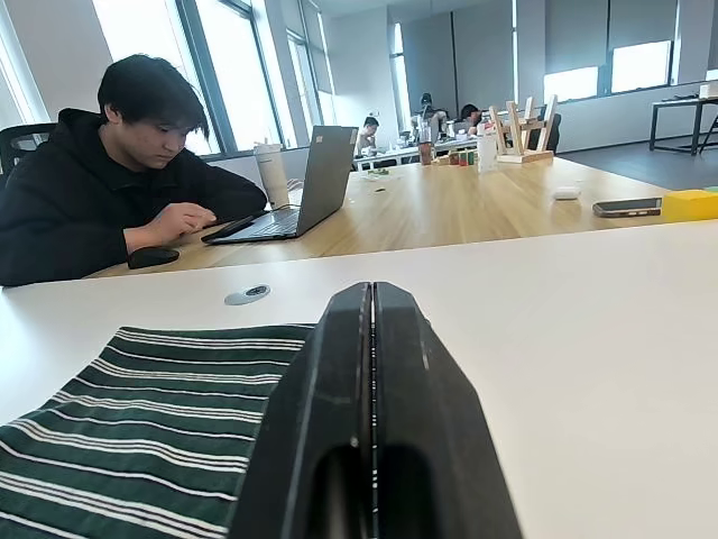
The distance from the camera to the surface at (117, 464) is 22 centimetres.
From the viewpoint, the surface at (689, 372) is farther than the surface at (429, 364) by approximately 15 centimetres.
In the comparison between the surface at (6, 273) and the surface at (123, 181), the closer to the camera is the surface at (6, 273).
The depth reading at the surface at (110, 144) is 82 centimetres.
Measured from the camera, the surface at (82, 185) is 78 centimetres away.
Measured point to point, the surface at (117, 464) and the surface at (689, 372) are 37 centimetres apart.
